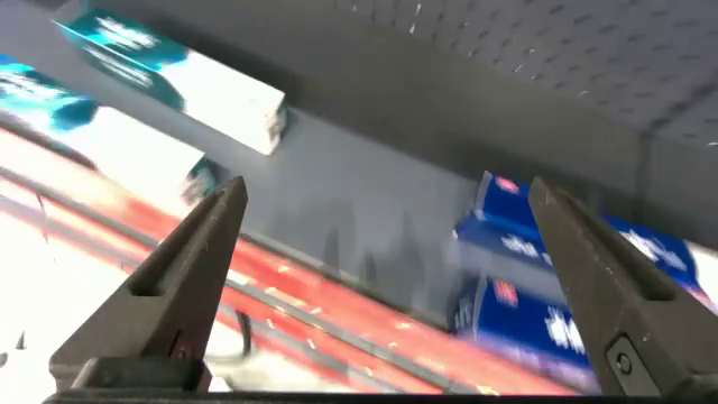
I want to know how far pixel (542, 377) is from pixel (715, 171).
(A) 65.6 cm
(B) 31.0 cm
(B)

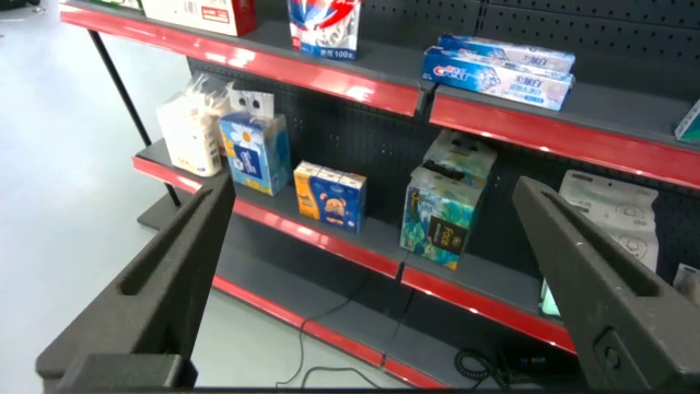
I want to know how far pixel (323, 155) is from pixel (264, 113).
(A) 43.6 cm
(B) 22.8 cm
(B)

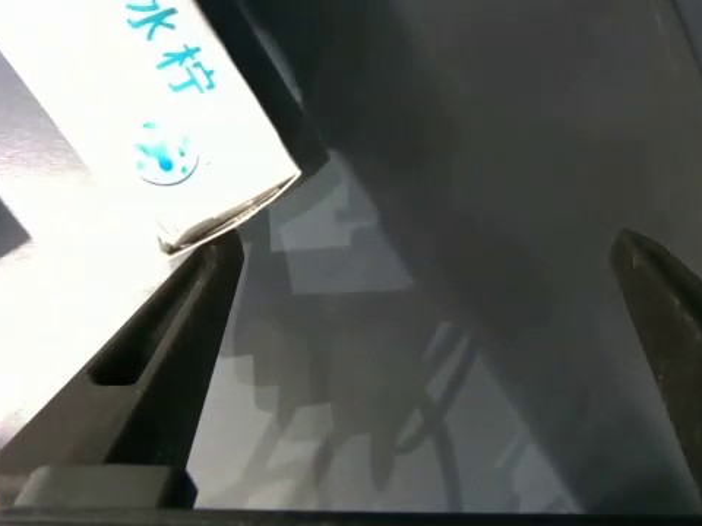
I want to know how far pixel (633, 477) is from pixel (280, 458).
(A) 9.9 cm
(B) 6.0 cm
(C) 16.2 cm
(C)

